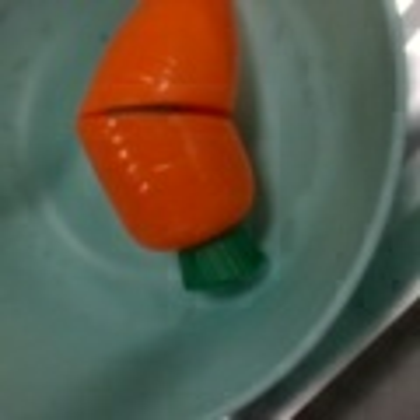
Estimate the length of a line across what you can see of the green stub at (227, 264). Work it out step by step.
Real span ≈ 1.9 cm
Endpoints: (188, 282), (261, 250)
Span in pixels = √((261 - 188)² + (282 - 250)²) = 80 px
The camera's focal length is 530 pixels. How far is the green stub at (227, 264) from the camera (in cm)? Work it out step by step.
Distance = focal length · real span / span in pixels = 530 · 1.9 / 80 = 12.6 cm
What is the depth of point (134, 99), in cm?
11.1
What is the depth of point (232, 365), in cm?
10.6
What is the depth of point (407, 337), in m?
0.173
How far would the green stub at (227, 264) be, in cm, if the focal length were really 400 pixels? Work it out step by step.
Distance = focal length · real span / span in pixels = 400 · 1.9 / 80 = 9.5 cm
